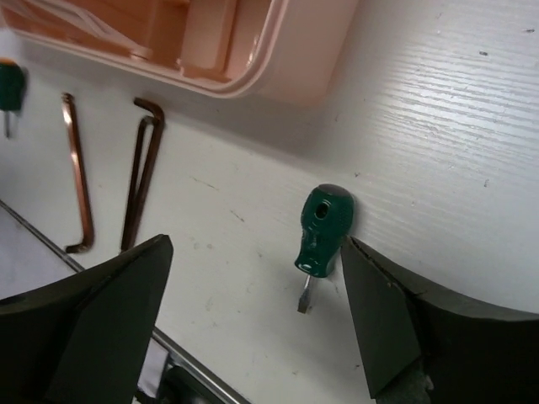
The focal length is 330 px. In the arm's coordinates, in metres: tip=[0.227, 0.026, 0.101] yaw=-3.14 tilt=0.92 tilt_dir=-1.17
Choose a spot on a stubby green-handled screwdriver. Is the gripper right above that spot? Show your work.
Stubby green-handled screwdriver: pixel (328, 209)
Spot straight below the gripper: (308, 227)
Gap right in the picture: about 0.014 m
Gap up in the picture: about 0.012 m
Picture right, in the arm's axes = (cos(yaw), sin(yaw)) = (cos(-3.14), sin(-3.14)) = (-1.000, -0.002)
Picture up, in the arm's axes = (-sin(yaw), cos(yaw)) = (0.002, -1.000)
Move = gap right * picture right + gap up * picture up = 0.014 * (-1.000, -0.002) + 0.012 * (0.002, -1.000) = (-0.014, -0.012) m
Target = tip + move = (0.227, 0.026) + (-0.014, -0.012) = (0.213, 0.014) m
Distance to move = sqrt((-0.014)^2 + (-0.012)^2) = 0.018 m
Lined up (within 0.02 m)? 0.018 < 0.02, so yes
